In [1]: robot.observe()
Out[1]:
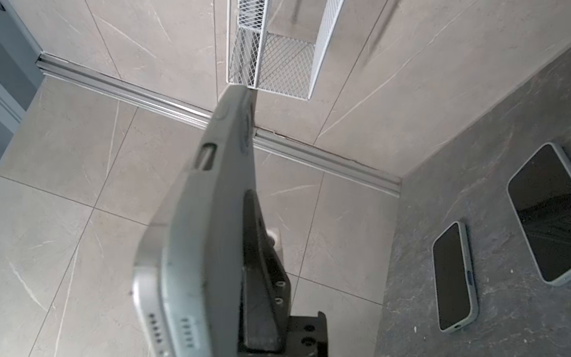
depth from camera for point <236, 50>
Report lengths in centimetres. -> 55.2
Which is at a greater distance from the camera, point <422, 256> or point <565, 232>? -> point <422, 256>
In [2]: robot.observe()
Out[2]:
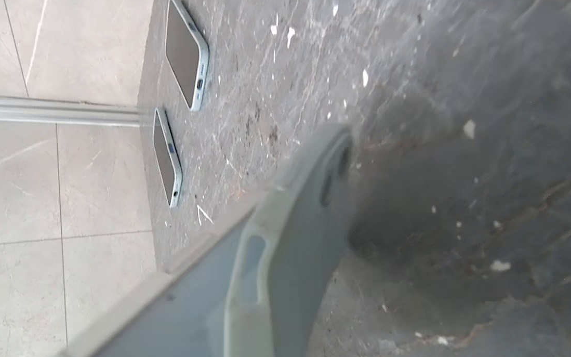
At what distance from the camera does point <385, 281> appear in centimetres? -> 16.9
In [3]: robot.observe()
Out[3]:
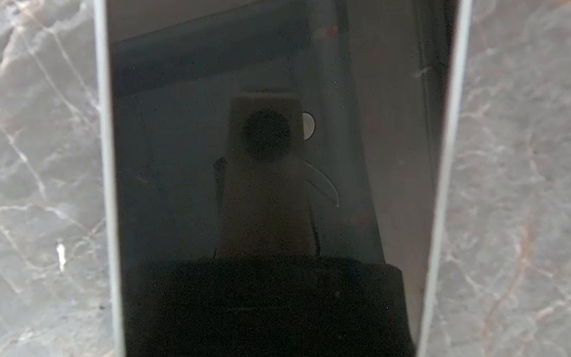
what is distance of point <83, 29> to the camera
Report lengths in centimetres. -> 8.0
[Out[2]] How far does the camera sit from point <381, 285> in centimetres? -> 17.2
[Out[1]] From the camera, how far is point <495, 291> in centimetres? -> 43.6
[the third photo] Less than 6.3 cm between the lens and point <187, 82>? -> no
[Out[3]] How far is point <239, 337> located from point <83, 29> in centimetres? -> 7.9
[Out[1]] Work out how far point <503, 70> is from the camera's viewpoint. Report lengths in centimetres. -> 55.4
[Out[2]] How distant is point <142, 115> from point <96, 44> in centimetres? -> 15.1
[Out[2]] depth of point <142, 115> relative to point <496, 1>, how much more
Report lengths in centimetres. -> 65.1
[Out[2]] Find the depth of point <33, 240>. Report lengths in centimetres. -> 69.2
